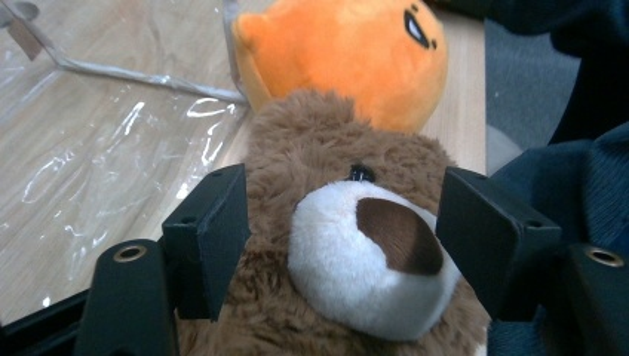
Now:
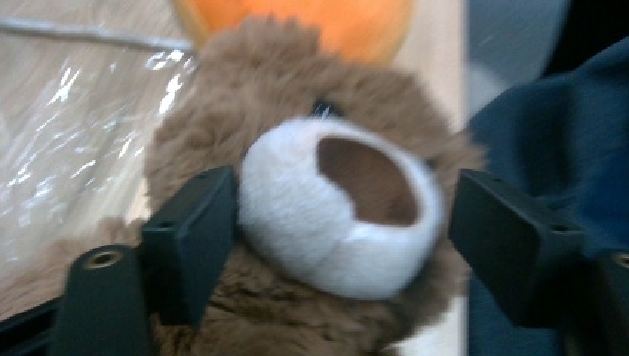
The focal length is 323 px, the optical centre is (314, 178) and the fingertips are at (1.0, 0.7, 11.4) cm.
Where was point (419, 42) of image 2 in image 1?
[446, 105]
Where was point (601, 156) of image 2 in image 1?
[620, 224]
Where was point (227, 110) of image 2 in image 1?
[279, 171]
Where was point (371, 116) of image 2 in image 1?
[400, 180]
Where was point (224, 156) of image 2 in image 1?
[277, 208]
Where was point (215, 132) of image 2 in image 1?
[268, 188]
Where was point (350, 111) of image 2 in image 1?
[382, 175]
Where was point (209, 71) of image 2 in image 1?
[262, 135]
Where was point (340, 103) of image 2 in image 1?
[374, 167]
